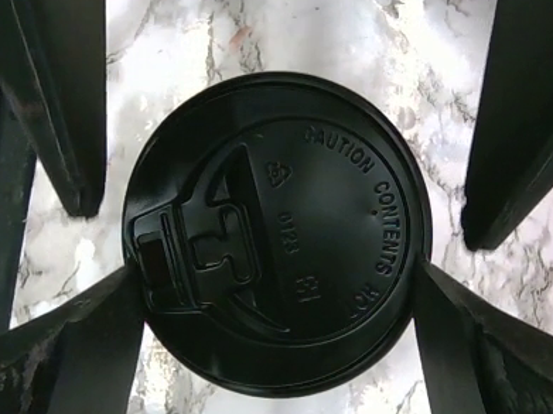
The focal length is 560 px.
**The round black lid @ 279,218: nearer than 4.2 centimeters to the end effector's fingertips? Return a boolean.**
true

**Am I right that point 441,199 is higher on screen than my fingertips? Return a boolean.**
true

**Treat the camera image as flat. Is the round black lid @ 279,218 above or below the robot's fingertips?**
above

